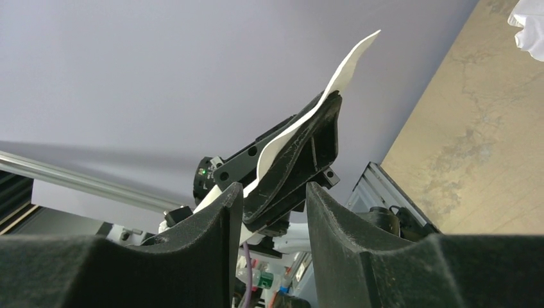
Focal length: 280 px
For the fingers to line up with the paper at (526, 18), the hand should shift 19.9 cm to the right.
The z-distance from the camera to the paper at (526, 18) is 21.9 cm.
